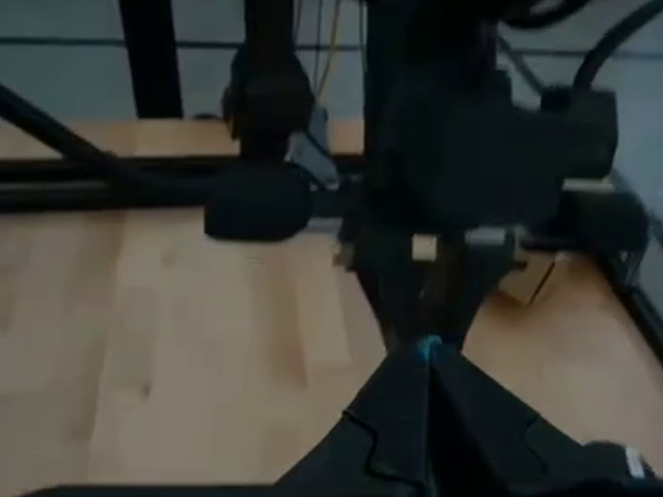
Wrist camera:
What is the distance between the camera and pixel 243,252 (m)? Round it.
0.61

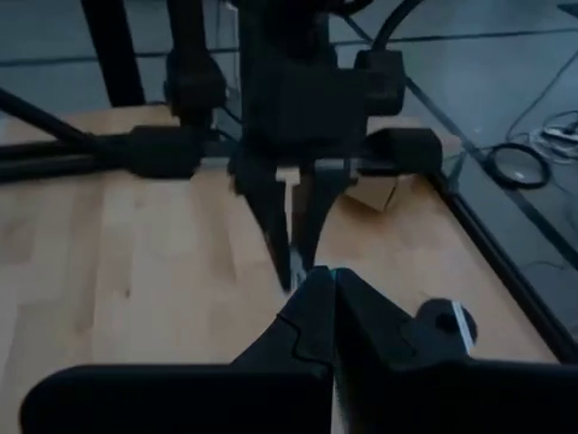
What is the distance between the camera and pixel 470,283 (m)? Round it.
0.52

